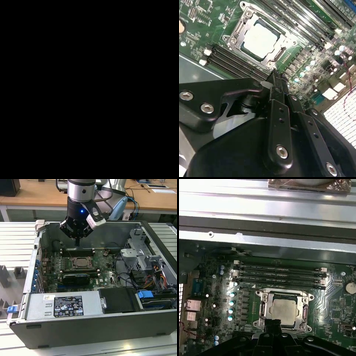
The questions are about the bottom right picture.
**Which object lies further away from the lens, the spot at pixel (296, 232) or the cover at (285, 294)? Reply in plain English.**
The cover at (285, 294), I'd say.

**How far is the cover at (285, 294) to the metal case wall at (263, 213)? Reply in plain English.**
Around 16 centimeters, point to point.

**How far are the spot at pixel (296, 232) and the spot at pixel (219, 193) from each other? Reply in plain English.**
approx 25 centimeters

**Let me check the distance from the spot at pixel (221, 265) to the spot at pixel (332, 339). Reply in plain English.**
Just about 23 centimeters.

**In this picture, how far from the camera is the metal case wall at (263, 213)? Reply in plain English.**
Approximately 29 centimeters.

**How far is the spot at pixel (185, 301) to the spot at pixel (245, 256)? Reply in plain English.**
Just about 12 centimeters.

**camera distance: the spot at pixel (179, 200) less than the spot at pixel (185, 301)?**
No

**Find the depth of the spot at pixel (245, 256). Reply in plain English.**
It's 26 centimeters away.

